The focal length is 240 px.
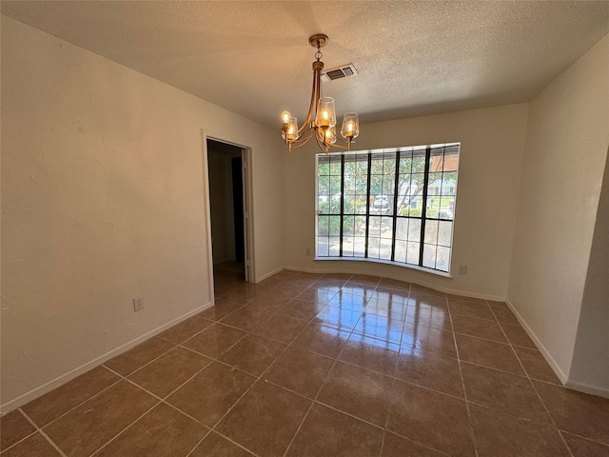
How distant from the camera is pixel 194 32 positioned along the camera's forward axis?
160 cm

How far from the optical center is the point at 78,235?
1.82 m

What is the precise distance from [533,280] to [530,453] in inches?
65.7

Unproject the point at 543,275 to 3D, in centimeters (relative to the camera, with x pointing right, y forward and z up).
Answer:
(218, 220, -43)

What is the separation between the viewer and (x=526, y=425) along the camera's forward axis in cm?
146

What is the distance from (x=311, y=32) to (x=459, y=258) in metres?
3.16

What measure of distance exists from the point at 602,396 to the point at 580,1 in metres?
2.49

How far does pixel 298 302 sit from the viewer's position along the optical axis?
10.3ft

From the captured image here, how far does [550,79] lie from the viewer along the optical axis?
7.29 ft

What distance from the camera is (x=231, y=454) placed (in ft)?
4.25

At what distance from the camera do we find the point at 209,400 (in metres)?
1.65

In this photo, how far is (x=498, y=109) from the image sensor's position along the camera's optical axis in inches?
114

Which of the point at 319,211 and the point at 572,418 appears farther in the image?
the point at 319,211

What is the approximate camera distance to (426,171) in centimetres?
359

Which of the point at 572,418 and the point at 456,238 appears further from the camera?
the point at 456,238

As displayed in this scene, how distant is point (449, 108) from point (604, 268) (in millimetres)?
2242

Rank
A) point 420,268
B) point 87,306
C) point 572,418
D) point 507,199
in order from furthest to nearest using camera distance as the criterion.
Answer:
point 420,268, point 507,199, point 87,306, point 572,418

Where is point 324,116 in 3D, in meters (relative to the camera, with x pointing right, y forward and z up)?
(0.13, 1.61, 0.74)

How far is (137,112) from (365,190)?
322 cm

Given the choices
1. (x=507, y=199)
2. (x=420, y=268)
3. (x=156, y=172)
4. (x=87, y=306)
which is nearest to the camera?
(x=87, y=306)

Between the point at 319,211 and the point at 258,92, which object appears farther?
the point at 319,211

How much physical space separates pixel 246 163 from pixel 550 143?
11.2 feet

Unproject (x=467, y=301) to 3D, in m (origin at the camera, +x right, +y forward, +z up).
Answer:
(2.13, 3.15, -0.95)
